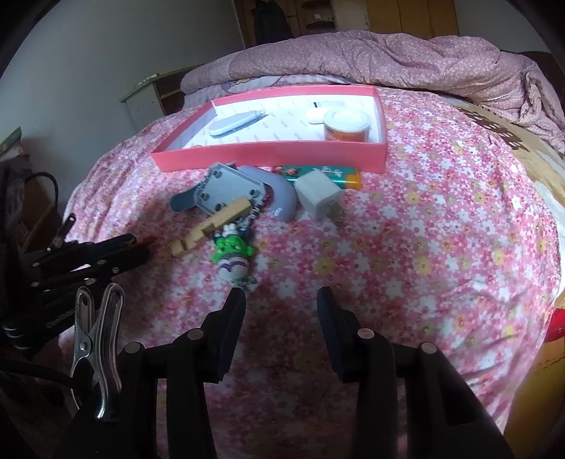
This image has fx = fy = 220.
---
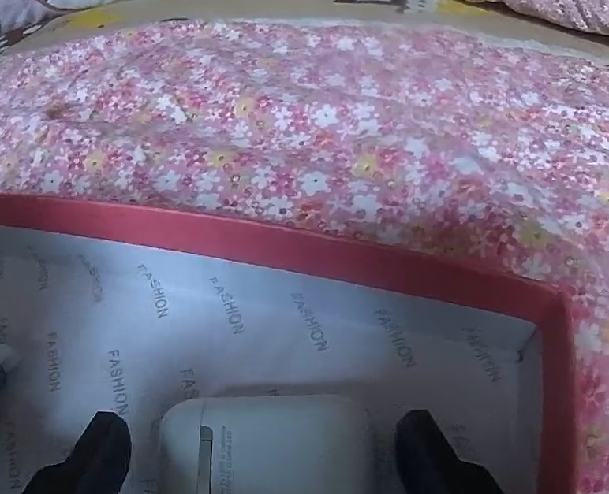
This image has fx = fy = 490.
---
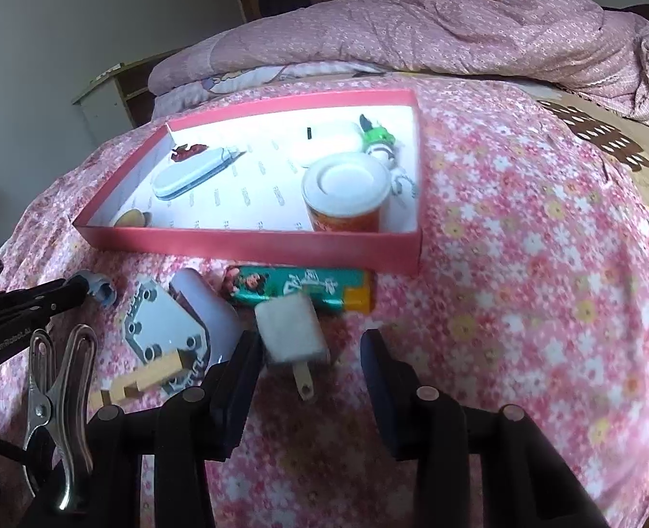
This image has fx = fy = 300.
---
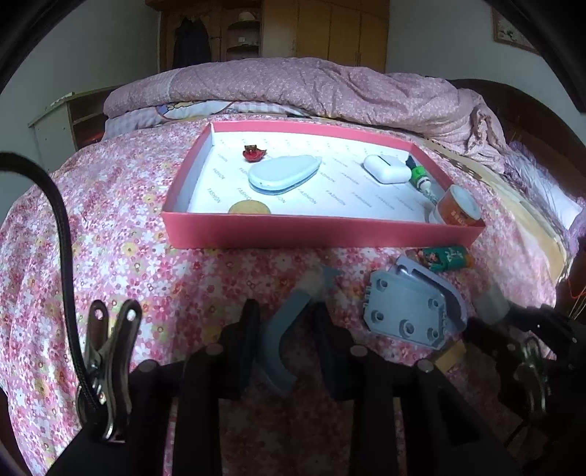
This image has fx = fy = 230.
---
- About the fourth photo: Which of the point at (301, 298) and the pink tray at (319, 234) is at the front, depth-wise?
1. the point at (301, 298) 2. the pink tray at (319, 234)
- 1.
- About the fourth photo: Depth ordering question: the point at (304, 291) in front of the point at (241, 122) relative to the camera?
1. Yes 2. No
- 1.
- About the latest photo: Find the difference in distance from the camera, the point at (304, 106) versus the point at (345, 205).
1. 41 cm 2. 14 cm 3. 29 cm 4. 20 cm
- 1.
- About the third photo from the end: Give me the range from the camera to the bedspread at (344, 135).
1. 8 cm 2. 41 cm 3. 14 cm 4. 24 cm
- 4.
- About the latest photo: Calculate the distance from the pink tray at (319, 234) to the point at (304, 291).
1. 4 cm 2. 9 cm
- 1.
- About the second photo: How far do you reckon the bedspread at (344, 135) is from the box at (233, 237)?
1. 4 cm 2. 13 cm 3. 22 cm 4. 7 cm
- 2.
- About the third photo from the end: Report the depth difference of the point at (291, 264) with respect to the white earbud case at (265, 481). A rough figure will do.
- 4 cm
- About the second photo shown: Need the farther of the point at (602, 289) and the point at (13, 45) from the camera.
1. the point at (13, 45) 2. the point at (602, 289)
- 1.
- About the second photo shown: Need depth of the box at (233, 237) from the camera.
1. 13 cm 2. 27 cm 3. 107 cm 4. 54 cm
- 1.
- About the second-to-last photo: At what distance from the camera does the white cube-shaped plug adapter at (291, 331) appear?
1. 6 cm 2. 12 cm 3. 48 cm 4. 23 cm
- 2.
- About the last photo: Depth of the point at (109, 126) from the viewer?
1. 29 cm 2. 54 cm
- 2.
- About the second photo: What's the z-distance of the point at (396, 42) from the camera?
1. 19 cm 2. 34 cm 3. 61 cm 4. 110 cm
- 2.
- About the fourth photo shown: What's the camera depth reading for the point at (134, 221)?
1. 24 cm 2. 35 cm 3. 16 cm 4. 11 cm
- 3.
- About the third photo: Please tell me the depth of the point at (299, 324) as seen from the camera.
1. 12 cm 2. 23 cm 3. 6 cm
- 1.
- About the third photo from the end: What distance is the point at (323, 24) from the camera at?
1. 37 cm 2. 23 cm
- 1.
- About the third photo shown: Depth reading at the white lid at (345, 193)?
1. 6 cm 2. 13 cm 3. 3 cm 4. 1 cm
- 2.
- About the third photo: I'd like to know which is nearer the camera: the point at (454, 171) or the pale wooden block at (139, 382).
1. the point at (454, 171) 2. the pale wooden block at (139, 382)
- 2.
